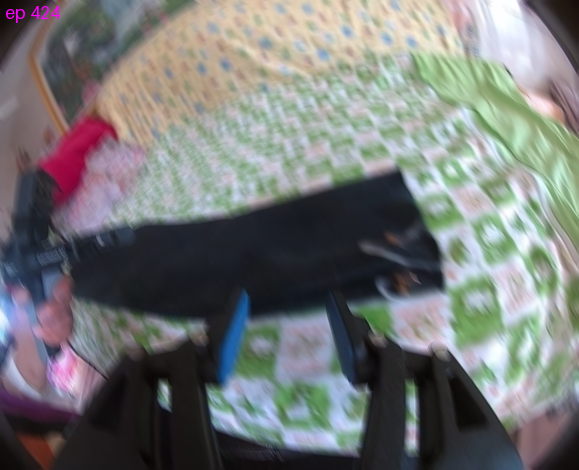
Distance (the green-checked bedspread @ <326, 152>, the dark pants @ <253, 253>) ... 0.20 metres.
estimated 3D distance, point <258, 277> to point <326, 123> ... 0.33 metres.
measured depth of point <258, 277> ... 0.20 metres.
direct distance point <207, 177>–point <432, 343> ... 0.46 metres.
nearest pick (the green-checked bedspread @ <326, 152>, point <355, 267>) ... Point <355, 267>.
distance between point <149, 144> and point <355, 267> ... 0.87 metres.
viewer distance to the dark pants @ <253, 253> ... 0.22 metres.
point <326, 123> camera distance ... 0.38 metres.
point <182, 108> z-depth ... 0.60 metres.
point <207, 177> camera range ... 0.43 metres.
